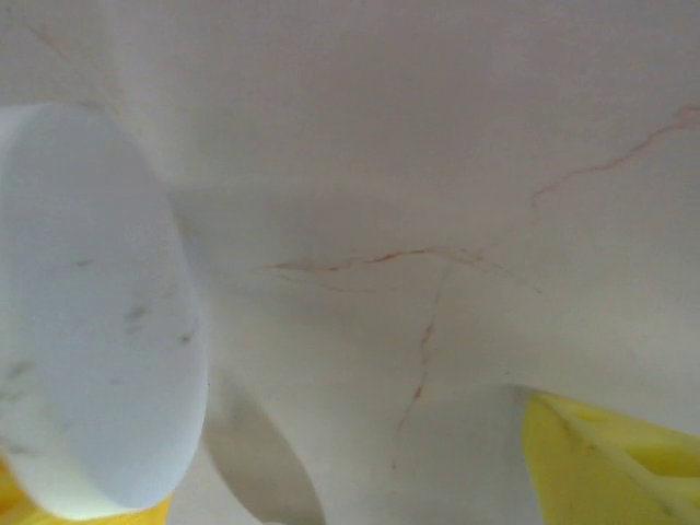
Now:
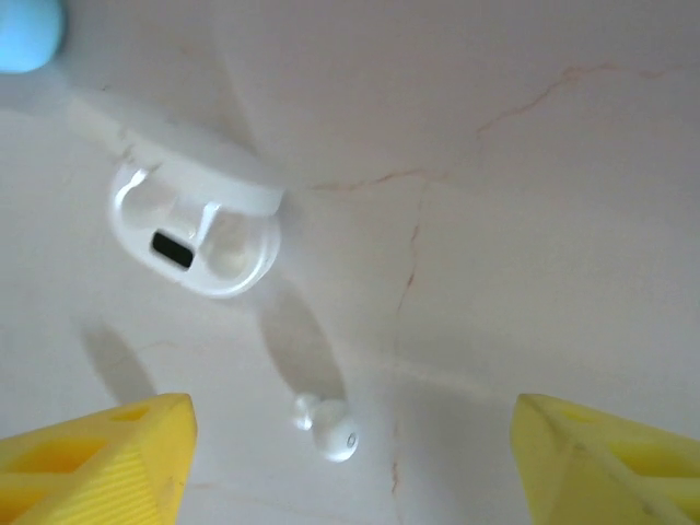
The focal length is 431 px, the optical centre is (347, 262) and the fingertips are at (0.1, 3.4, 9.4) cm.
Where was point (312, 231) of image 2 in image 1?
[271, 321]
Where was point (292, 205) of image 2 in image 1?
[238, 288]
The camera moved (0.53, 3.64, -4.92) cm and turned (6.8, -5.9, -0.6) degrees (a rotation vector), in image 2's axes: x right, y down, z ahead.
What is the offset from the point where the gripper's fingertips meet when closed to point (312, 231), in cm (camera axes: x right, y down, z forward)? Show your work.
Match in image 1: (271, 321)
Lens distortion: small
With the camera's turn undone = (271, 321) rotated by (-6.8, 5.9, 0.6) degrees = (314, 373)
Shift in y = 373 − 231 = 142 px
Pixels from centre = 373 − 262 = 111 px
Depth = (focal length × move down − pixels from centre × move ahead) ÷ shift = (431 × 3.64 − 111 × (-4.92)) ÷ 142 = (1568.84 − (-546.12)) ÷ 142 = 2114.96 ÷ 142 = 14.9 cm
Right of the camera = (x − centre x) × depth ÷ focal length = (312 − 347) × 14.9 ÷ 431 = -1.2 cm
Down from the camera = (y − centre y) × depth ÷ focal length = (231 − 262) × 14.9 ÷ 431 = -1.1 cm
From the fingertips = (right, down, depth) − fingertips = (-1.2, -1.1, 14.9) − (0.1, 3.4, 9.4) = (-1.3, -4.5, 5.5) cm
Between the fingers? no
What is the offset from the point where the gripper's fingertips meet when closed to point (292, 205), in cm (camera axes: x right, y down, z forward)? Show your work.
Match in image 1: (238, 288)
Lens distortion: small
With the camera's turn undone = (238, 288) rotated by (-6.8, 5.9, 0.6) degrees = (283, 338)
Shift in y = 338 − 205 = 133 px
Pixels from centre = 338 − 262 = 76 px
Depth = (focal length × move down − pixels from centre × move ahead) ÷ shift = (431 × 3.64 − 76 × (-4.92)) ÷ 133 = (1568.84 − (-373.92)) ÷ 133 = 1942.76 ÷ 133 = 14.6 cm
Right of the camera = (x − centre x) × depth ÷ focal length = (292 − 347) × 14.6 ÷ 431 = -1.9 cm
Down from the camera = (y − centre y) × depth ÷ focal length = (205 − 262) × 14.6 ÷ 431 = -1.9 cm
From the fingertips = (right, down, depth) − fingertips = (-1.9, -1.9, 14.6) − (0.1, 3.4, 9.4) = (-2.0, -5.3, 5.2) cm
Between the fingers? no
